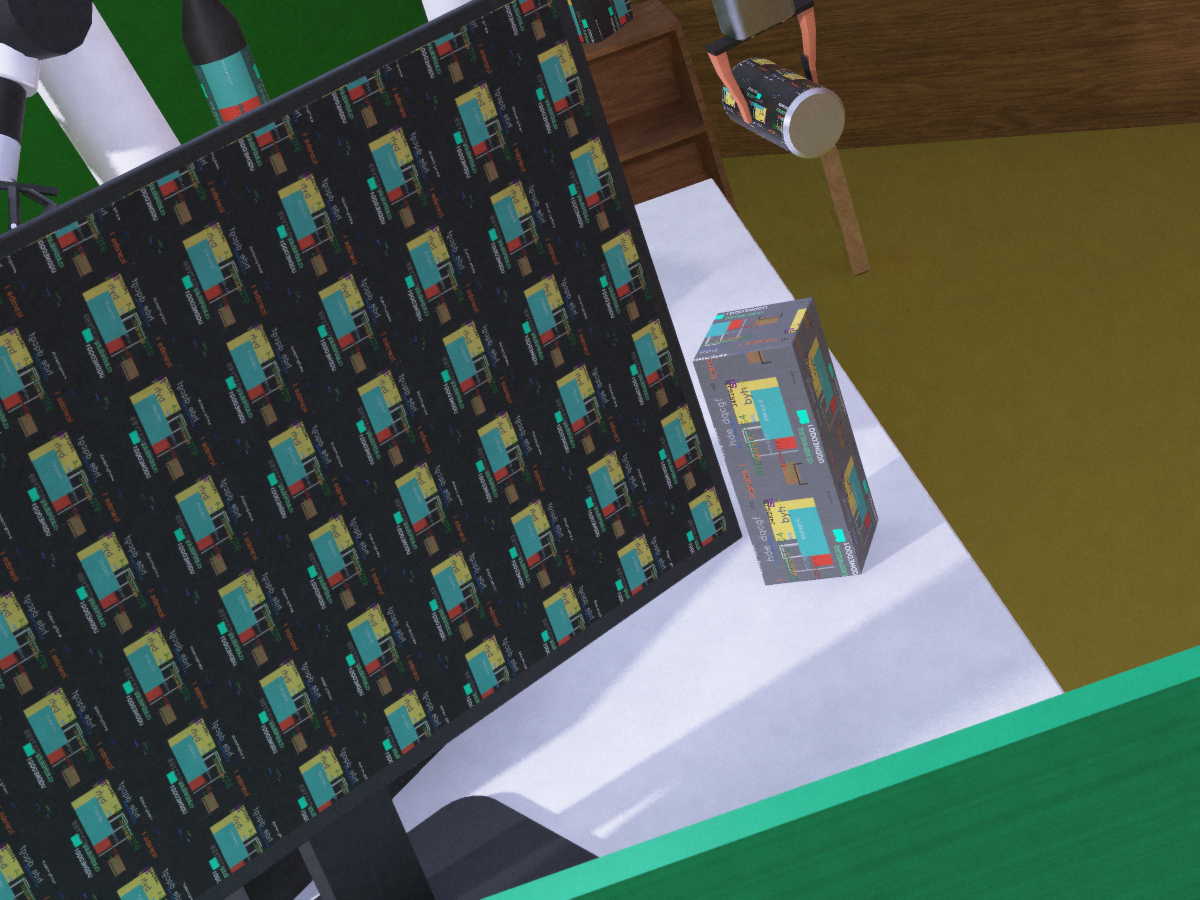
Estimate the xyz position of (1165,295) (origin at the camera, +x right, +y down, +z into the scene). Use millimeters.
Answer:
(887, -242, 3287)

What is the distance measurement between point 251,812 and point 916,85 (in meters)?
3.271

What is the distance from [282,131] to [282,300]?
88 millimetres

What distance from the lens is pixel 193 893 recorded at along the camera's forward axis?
1.138 meters

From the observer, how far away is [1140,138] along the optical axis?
3898mm

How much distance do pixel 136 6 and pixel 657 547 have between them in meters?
3.182

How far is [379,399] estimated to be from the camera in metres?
1.152

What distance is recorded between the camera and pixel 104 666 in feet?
3.552

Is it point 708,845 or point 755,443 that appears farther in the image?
point 755,443

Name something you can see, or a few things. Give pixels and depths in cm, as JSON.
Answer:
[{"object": "can", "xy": [787, 108], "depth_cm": 188.9}]

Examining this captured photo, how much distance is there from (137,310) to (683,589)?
561mm

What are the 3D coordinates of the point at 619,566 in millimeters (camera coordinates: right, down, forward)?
(12, 71, 1273)

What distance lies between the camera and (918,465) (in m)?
3.049

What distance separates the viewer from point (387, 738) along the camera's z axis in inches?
47.04

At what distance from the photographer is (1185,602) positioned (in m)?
2.535

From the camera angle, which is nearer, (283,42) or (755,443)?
(755,443)

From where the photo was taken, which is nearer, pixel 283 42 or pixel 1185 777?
pixel 1185 777

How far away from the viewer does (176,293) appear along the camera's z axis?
107.0 centimetres
